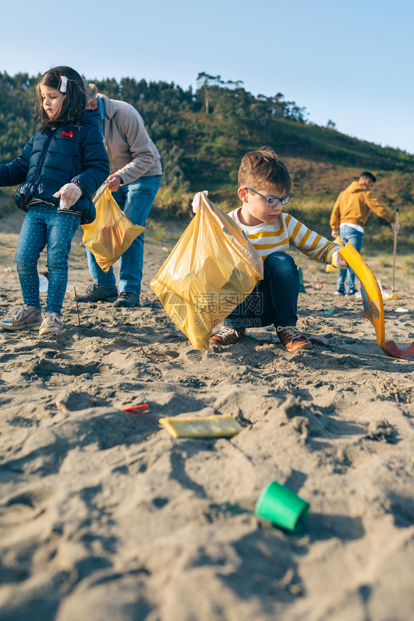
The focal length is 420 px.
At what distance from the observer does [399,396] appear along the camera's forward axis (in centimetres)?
164

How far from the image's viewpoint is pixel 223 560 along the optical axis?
2.69 ft

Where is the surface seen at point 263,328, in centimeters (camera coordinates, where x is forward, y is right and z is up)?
(279, 37, -12)

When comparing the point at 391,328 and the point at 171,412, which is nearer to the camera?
the point at 171,412

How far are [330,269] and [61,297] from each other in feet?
6.25

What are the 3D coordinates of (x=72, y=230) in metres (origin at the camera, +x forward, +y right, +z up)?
(2.47, -0.78, 0.46)

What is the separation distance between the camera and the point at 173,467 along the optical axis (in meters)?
1.13

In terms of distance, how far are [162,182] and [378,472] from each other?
10781 mm

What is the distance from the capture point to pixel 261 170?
219 centimetres

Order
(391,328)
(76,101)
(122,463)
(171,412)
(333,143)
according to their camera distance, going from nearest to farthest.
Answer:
(122,463)
(171,412)
(76,101)
(391,328)
(333,143)

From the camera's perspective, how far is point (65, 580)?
30.5 inches

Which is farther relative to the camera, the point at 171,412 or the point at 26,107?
the point at 26,107

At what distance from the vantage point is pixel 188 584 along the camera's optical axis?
75 centimetres

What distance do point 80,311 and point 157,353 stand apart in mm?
1116

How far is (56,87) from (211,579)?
2440 millimetres

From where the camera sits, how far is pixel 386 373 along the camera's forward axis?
1.92 m

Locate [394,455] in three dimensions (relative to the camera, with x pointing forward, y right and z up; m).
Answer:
(1.21, 0.53, -0.41)

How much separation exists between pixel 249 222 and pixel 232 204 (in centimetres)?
844

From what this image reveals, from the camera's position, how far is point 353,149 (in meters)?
20.3

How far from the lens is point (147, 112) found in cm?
1645

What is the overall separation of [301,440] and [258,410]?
8.9 inches

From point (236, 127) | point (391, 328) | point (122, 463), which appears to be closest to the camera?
point (122, 463)

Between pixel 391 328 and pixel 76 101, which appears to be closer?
pixel 76 101
